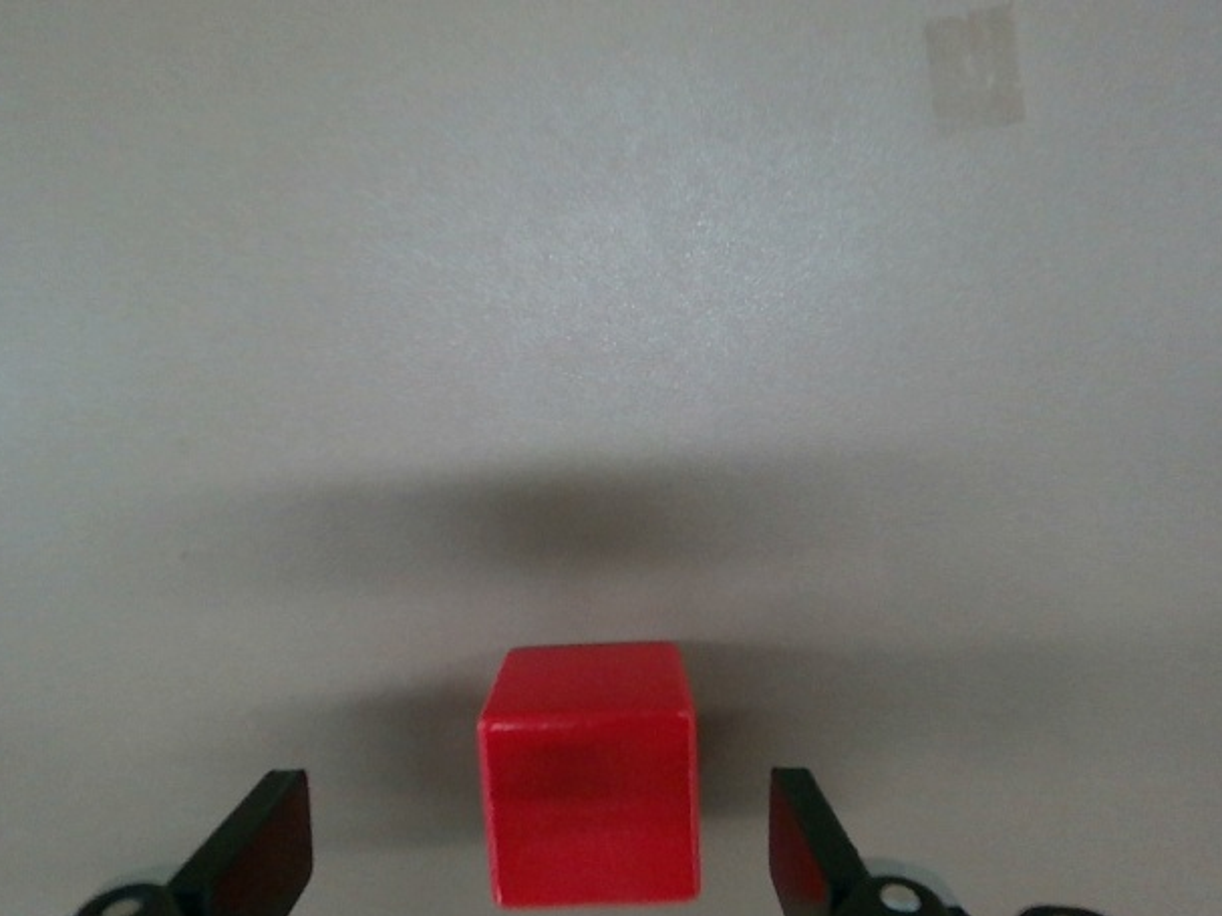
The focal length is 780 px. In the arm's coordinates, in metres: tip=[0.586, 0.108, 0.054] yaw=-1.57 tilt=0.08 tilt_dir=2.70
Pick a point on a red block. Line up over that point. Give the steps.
Red block: at (592, 774)
Spot straight below the gripper: (548, 749)
Offset right in the picture ≈ 0.010 m
Offset up in the picture ≈ -0.006 m
Picture right, in the arm's axes = (cos(yaw), sin(yaw)) = (cos(-1.57), sin(-1.57)) = (0.001, -1.000)
Picture up, in the arm's axes = (-sin(yaw), cos(yaw)) = (1.000, 0.001)
Move = offset right × picture right + offset up × picture up = 0.010 × (0.001, -1.000) + (-0.006) × (1.000, 0.001) = (-0.006, -0.010) m
Target = tip + move = (0.586, 0.108) + (-0.006, -0.010) = (0.580, 0.098) m
Length of the move = √((-0.006)² + (-0.010)²) = 0.012 m
Lined up already (within 0.02 m)? 0.012 < 0.02, so yes
